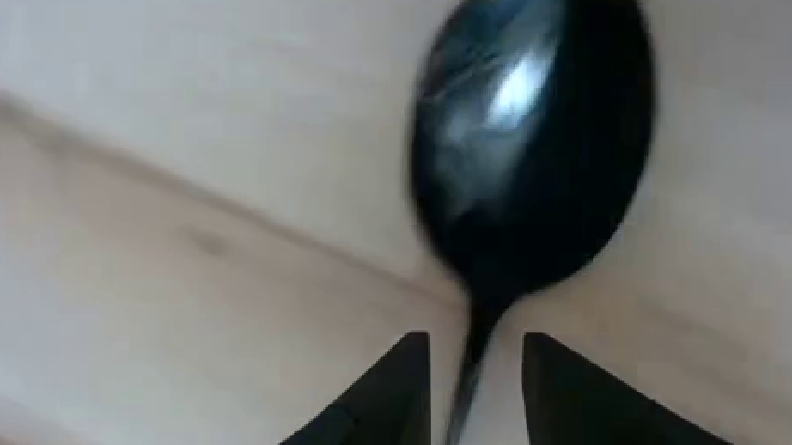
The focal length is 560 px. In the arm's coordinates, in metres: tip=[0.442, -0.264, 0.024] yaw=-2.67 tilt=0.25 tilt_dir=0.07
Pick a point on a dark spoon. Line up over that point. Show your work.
Dark spoon: at (533, 107)
Spot straight below the gripper: (490, 329)
Error right in the picture: about 0.008 m
Error up in the picture: about 0.046 m
Picture right, in the arm's axes = (cos(yaw), sin(yaw)) = (cos(-2.67), sin(-2.67)) = (-0.891, -0.454)
Picture up, in the arm's axes = (-sin(yaw), cos(yaw)) = (0.454, -0.891)
Move = error right * picture right + error up * picture up = 0.008 * (-0.891, -0.454) + 0.046 * (0.454, -0.891) = (0.014, -0.045) m
Target = tip + move = (0.442, -0.264) + (0.014, -0.045) = (0.456, -0.309) m
Distance to move = sqrt(0.014^2 + (-0.045)^2) = 0.047 m
Lined up to begin with (within 0.02 m)? 0.047 >= 0.02, so no
